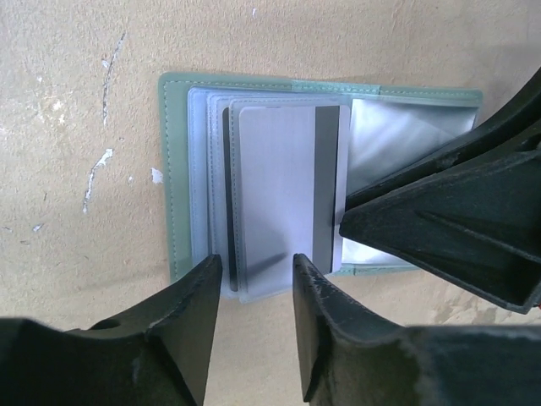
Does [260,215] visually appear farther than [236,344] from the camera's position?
No

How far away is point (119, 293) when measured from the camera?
157mm

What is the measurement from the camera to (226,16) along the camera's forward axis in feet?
0.44

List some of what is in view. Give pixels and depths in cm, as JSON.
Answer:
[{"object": "grey card", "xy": [275, 187], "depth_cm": 14.6}]

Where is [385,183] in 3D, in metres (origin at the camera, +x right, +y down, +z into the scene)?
(0.055, -0.011, 0.162)

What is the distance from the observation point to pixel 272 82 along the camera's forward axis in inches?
5.86

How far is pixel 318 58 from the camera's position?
15.2 cm

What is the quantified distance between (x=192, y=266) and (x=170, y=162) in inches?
2.07

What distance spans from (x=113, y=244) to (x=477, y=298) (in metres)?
0.25

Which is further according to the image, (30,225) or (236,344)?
(236,344)

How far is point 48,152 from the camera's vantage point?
0.426 feet

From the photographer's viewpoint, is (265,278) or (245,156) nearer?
(245,156)

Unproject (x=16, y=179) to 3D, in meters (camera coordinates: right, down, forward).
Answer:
(-0.103, -0.010, 0.129)

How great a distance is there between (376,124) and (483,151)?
49 mm

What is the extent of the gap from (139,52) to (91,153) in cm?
4.5

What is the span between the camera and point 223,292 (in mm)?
161

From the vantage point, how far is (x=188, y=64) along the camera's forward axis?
5.36 inches

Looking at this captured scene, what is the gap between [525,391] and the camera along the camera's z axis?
0.03 metres
